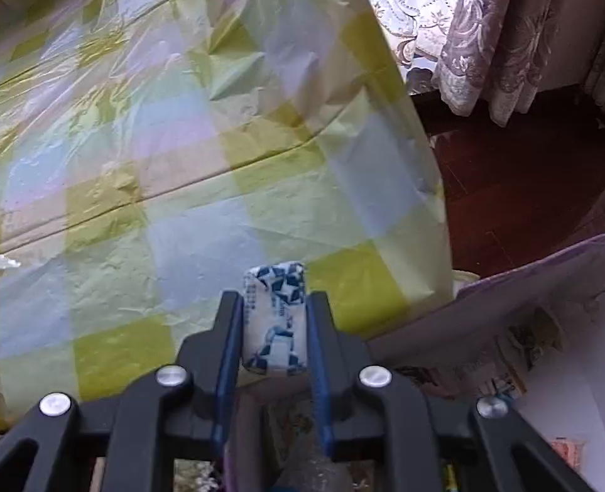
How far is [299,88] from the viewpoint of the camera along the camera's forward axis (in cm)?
24.0

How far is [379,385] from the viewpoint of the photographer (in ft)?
0.264

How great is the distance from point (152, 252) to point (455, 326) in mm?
211

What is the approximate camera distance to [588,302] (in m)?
0.276

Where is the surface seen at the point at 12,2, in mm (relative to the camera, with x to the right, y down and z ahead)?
(-451, -369, 381)

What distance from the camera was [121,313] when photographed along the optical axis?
0.606 feet

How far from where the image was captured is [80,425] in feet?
0.216

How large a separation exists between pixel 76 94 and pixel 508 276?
1.217 ft

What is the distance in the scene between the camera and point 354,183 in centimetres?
21.6

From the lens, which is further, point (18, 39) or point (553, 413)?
point (18, 39)

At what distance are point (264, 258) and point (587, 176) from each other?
4.539 ft

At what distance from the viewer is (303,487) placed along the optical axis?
0.205 metres

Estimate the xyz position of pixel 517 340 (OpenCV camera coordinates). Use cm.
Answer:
(18.9, 8.6, 29.4)

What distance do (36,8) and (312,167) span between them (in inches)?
21.37

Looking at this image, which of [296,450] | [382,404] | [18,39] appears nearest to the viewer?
[382,404]

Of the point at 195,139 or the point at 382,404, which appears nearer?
the point at 382,404

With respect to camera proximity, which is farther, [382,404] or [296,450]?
[296,450]

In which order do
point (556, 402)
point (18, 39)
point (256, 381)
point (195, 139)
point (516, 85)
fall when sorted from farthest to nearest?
point (516, 85)
point (18, 39)
point (556, 402)
point (195, 139)
point (256, 381)

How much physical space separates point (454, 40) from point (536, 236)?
59.5 centimetres

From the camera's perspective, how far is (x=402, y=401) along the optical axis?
7.4 cm

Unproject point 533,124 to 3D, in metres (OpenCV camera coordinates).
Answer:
(0.862, -0.420, 1.194)

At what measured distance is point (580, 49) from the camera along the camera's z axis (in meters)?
0.986
